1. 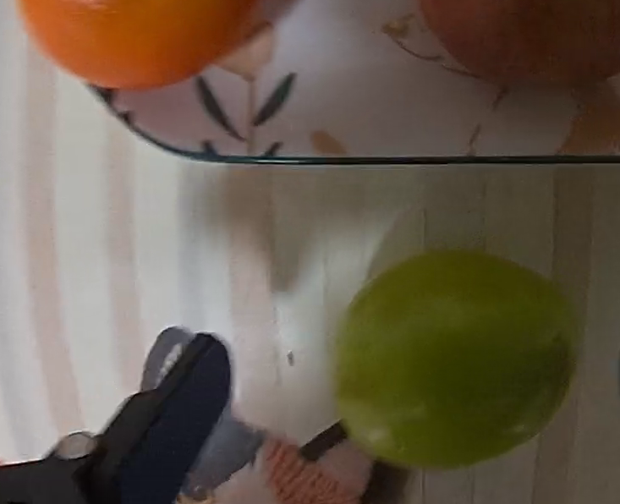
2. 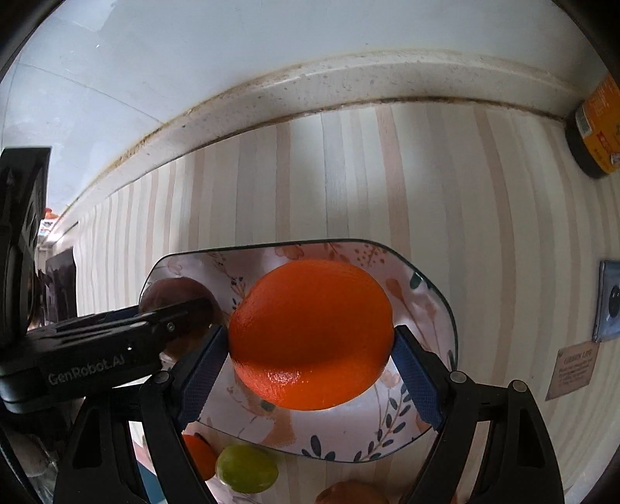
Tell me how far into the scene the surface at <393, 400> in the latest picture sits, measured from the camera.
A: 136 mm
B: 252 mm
A
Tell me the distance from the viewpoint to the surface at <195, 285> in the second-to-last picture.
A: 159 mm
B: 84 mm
A
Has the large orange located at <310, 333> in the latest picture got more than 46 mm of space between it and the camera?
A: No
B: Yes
B
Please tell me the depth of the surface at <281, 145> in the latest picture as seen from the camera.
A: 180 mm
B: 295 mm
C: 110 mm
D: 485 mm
A
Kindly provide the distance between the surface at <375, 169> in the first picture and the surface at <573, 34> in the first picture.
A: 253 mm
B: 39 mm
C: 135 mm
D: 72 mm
D
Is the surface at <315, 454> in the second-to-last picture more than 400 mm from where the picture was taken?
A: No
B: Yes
A
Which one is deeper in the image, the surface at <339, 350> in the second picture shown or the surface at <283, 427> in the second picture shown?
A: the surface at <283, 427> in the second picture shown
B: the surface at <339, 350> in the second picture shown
A
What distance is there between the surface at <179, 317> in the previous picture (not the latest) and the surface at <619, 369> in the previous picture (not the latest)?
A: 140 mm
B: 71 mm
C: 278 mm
A
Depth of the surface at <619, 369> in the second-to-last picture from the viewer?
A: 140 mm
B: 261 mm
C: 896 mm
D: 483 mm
A
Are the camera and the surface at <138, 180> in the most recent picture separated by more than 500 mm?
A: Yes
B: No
B
